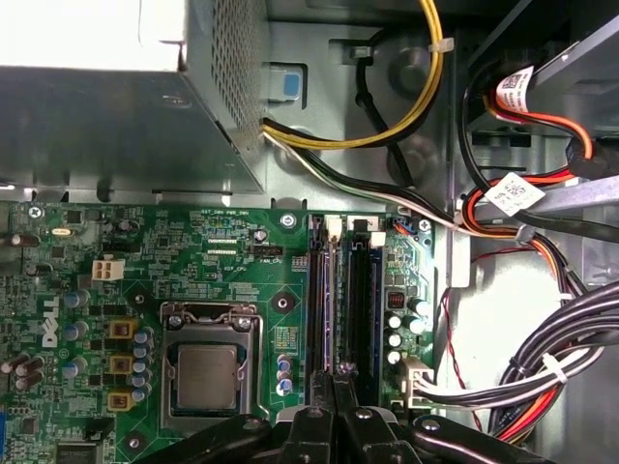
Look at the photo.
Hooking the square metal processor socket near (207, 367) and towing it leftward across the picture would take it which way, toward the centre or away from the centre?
away from the centre
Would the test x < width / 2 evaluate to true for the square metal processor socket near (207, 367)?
yes
